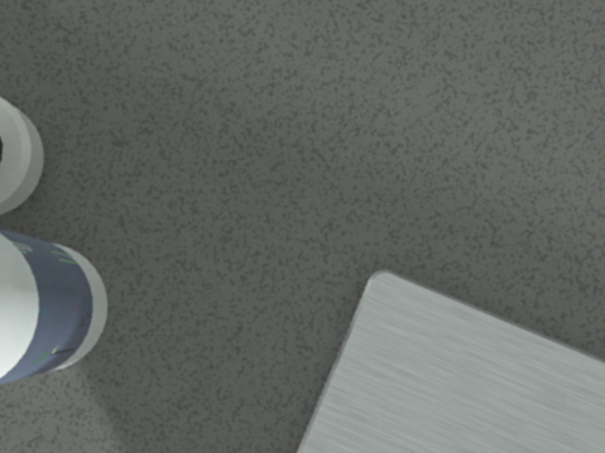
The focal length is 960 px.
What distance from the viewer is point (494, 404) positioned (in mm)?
548

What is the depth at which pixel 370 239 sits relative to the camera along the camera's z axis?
0.568 metres

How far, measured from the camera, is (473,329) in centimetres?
55.2

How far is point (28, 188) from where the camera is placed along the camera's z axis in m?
0.556

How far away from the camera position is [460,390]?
0.549 m

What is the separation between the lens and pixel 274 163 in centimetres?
57.2

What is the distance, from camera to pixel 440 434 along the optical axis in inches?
21.52

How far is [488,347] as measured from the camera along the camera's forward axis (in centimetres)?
55.1

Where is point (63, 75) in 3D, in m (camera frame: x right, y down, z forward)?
(-0.143, -0.091, 0.576)

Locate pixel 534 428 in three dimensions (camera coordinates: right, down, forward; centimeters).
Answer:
(13.3, 11.6, 54.7)

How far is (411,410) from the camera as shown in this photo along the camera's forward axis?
548 mm
